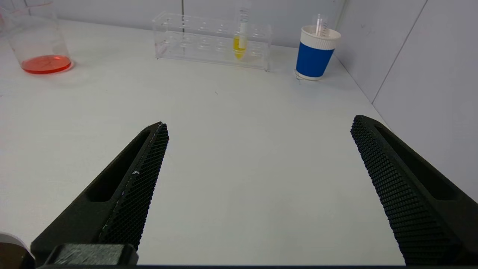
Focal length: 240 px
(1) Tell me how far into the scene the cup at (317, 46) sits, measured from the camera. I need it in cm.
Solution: The camera is 46 centimeters from the cup at (317, 46).
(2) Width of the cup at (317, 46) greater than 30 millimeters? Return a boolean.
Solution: True
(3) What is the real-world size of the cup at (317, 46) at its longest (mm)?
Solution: 89 millimeters, roughly.
